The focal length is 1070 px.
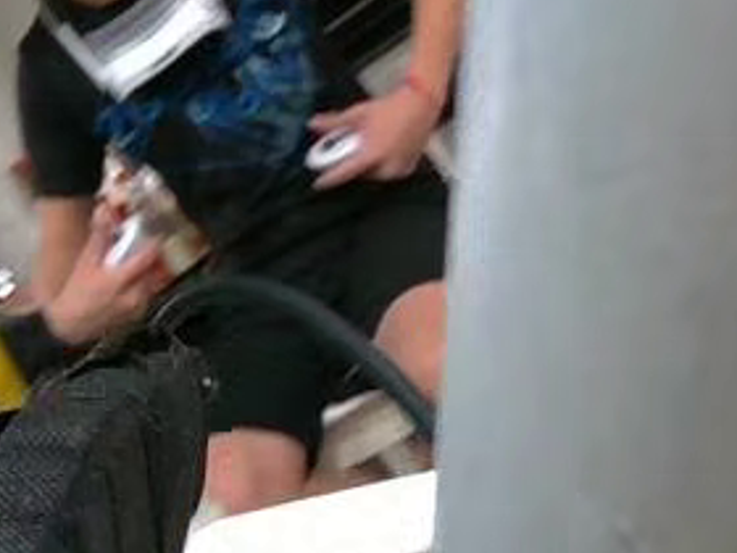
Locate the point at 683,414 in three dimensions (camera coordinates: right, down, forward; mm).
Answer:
(17, 8, 58)

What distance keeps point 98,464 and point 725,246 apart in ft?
0.160

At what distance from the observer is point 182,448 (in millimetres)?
100

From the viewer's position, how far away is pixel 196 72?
1.134 m

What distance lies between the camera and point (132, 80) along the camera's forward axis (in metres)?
1.120

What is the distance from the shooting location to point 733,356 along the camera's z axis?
0.056 m

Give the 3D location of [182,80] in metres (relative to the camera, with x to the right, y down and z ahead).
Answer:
(-0.197, -0.209, 1.136)

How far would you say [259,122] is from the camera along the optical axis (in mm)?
1142

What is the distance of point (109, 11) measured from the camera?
1105mm

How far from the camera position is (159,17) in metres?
1.104

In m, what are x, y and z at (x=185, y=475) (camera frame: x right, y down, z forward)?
(-0.017, 0.019, 0.101)

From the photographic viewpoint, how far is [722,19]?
0.174 feet

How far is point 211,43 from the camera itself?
1.125 meters
